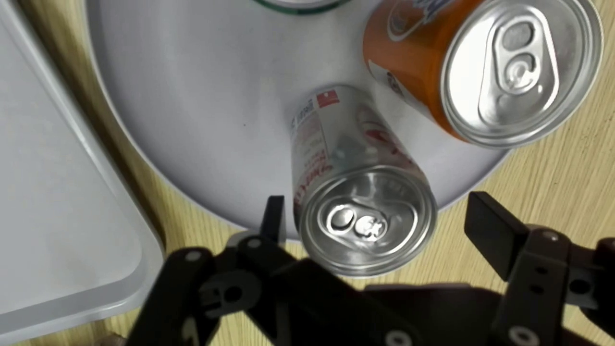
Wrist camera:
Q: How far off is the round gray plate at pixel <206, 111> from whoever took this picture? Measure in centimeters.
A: 22
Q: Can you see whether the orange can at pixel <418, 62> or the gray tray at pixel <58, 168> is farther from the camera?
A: gray tray
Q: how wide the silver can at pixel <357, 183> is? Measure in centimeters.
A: 5
